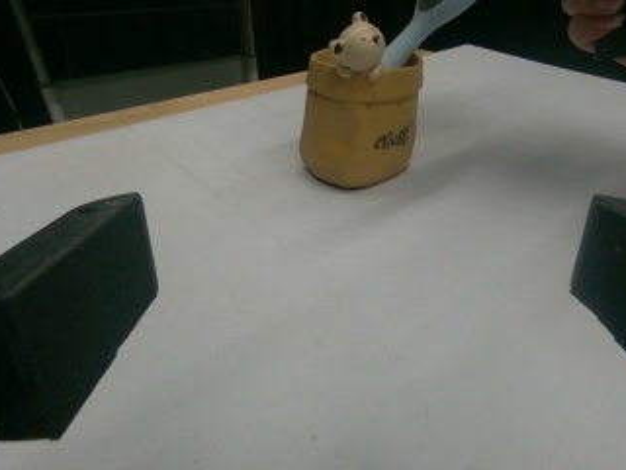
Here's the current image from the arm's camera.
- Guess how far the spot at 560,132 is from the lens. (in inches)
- 14.8 inches.
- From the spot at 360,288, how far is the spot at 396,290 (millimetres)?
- 18 millimetres.
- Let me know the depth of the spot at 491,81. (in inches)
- 19.6 inches.
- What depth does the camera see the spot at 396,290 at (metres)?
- 0.209 metres.
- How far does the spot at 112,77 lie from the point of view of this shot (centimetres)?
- 156.8 centimetres.
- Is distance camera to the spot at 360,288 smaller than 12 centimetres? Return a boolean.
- False
